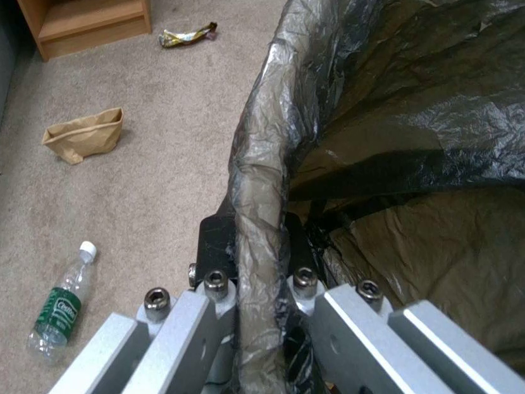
End to end, the brown paper bag spans about 172 mm.
When the green-labelled bottle and the shiny wrapper are compared by distance to the camera, the closer is the green-labelled bottle.
The estimated depth of the brown paper bag from the camera is 730 mm.
